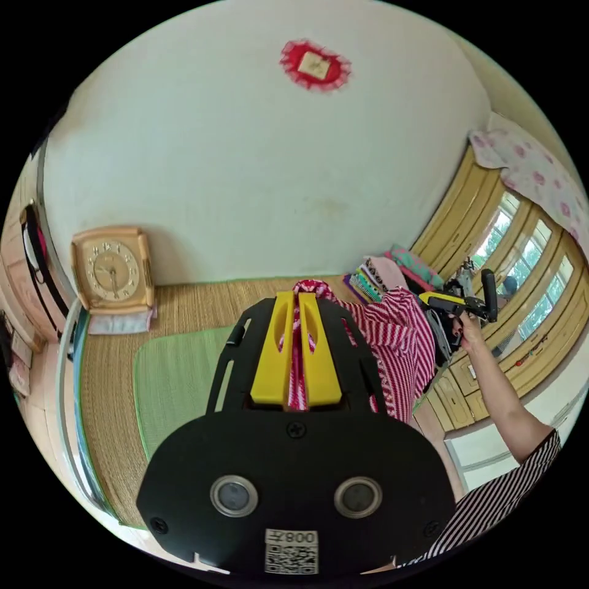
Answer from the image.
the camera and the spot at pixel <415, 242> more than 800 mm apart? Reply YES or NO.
YES.
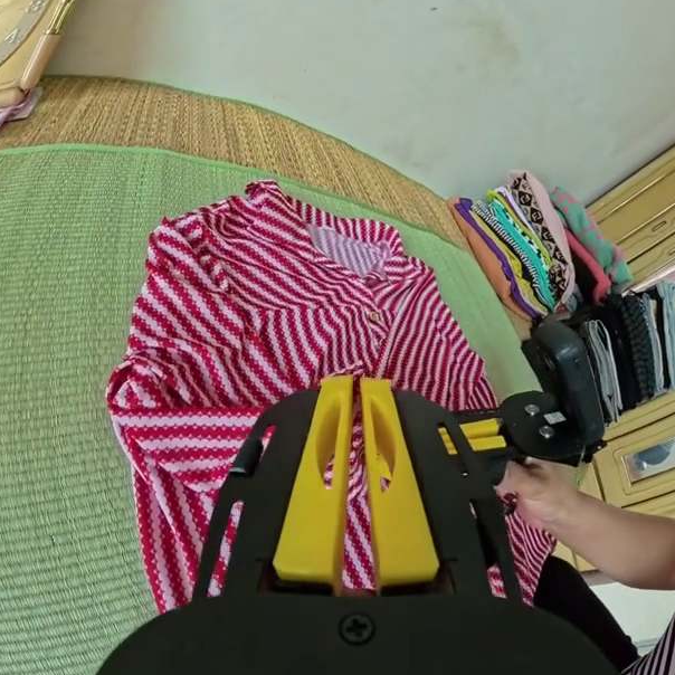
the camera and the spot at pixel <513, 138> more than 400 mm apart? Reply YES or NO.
YES.
